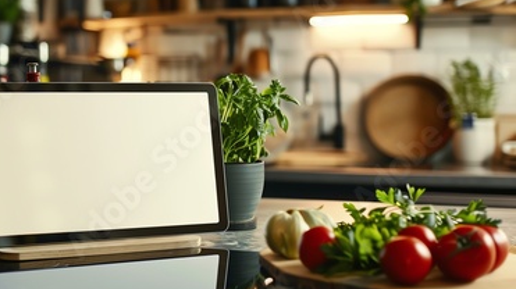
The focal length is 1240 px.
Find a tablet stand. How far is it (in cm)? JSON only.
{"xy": [95, 246], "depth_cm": 133.0}
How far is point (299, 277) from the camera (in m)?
1.191
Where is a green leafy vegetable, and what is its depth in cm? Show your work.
Location: (388, 225)
Edge pixels: (324, 252), (480, 200)
Apparent size = sqrt((480 - 324)**2 + (252 - 200)**2) = 164 px
True size ~ 16.0 cm
Distance = focal length * true size / apparent size = 1240 * 16.0 / 164 = 121.0 cm
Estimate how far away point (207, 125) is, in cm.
142.7
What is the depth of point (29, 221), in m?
1.324
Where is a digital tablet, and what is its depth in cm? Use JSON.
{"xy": [88, 163], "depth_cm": 136.8}
